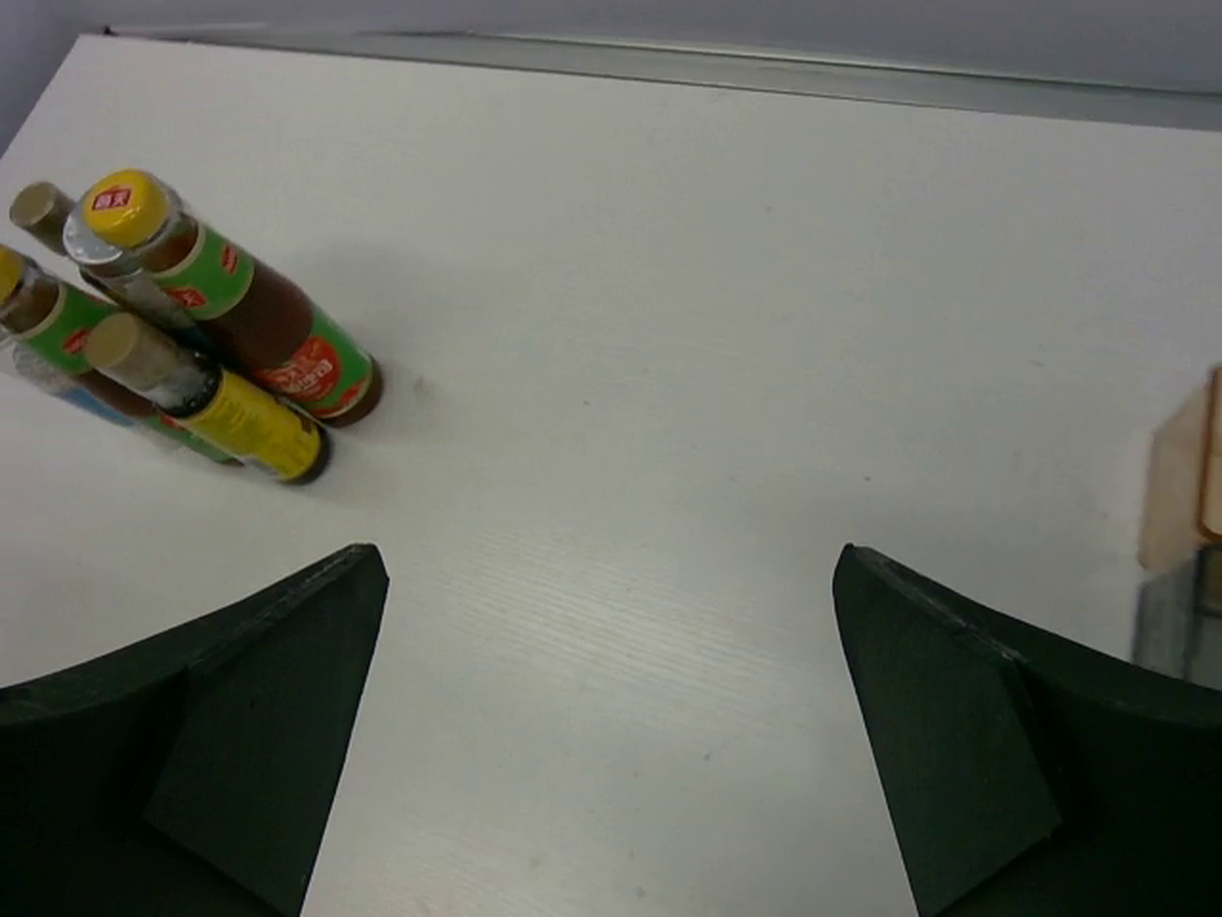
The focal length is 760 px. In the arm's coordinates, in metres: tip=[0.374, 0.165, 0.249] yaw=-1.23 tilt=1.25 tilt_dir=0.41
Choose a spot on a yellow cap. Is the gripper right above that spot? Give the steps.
Yellow cap: pixel (125, 209)
Going straight down, the gripper lands at: (710, 682)
Error right in the image ≈ -0.213 m
Error up in the image ≈ 0.173 m
Image right, in the arm's axes = (cos(yaw), sin(yaw)) = (cos(-1.23), sin(-1.23)) = (0.334, -0.942)
Image up, in the arm's axes = (-sin(yaw), cos(yaw)) = (0.942, 0.334)
Move = error right × image right + error up × image up = -0.213 × (0.334, -0.942) + 0.173 × (0.942, 0.334) = (0.092, 0.258) m
New position = tip + move = (0.374, 0.165) + (0.092, 0.258) = (0.466, 0.423) m
Distance to move = √(0.092² + 0.258²) = 0.274 m
Lined up (within 0.02 m)? 0.274 ≥ 0.02, so no
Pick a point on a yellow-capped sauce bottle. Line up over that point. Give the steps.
Yellow-capped sauce bottle: pixel (249, 306)
Going straight down, the gripper lands at: (710, 682)
Error right in the image ≈ -0.203 m
Error up in the image ≈ 0.169 m
Image right, in the arm's axes = (cos(yaw), sin(yaw)) = (cos(-1.23), sin(-1.23)) = (0.334, -0.942)
Image up, in the arm's axes = (-sin(yaw), cos(yaw)) = (0.942, 0.334)
Move = error right × image right + error up × image up = -0.203 × (0.334, -0.942) + 0.169 × (0.942, 0.334) = (0.091, 0.248) m
New position = tip + move = (0.374, 0.165) + (0.091, 0.248) = (0.465, 0.413) m
Distance to move = √(0.091² + 0.248²) = 0.264 m
Already lined up (within 0.02 m)? 0.264 ≥ 0.02, so no
